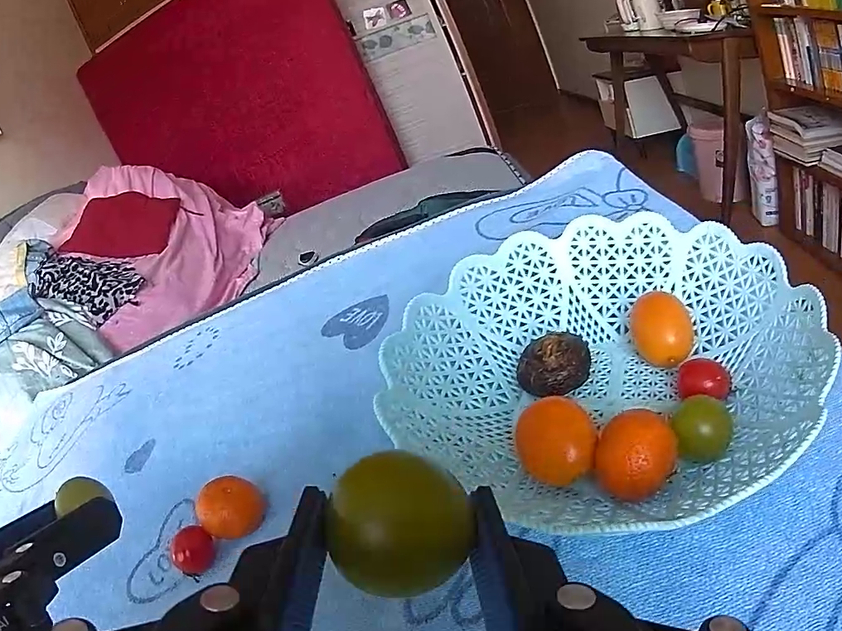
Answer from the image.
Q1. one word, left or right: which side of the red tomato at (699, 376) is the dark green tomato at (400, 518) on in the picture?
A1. Left.

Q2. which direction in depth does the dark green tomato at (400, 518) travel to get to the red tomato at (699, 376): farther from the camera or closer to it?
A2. Farther.

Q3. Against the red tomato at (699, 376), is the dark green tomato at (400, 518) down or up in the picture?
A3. Down.

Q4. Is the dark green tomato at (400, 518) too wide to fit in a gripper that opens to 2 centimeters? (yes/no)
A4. Yes.

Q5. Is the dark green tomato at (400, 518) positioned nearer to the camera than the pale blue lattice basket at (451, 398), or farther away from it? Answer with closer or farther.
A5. Closer.

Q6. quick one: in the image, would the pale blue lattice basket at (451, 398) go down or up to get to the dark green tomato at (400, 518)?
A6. Down.

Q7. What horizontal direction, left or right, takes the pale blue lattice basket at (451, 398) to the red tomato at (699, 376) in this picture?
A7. Right.

